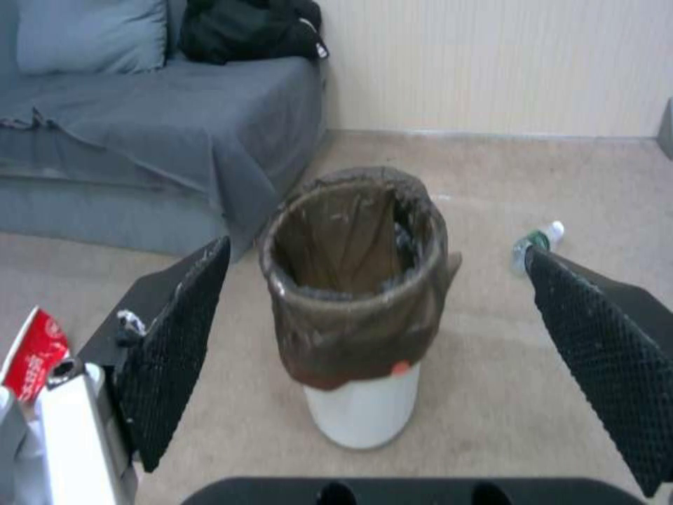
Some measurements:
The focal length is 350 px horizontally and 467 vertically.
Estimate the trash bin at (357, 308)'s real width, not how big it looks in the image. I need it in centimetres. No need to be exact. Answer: ~23 centimetres
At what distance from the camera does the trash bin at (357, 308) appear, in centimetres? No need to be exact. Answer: ~39 centimetres
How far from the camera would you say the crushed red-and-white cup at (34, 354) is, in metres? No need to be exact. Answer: ~0.69 metres
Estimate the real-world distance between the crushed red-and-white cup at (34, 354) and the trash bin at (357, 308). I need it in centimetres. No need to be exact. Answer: ~70 centimetres
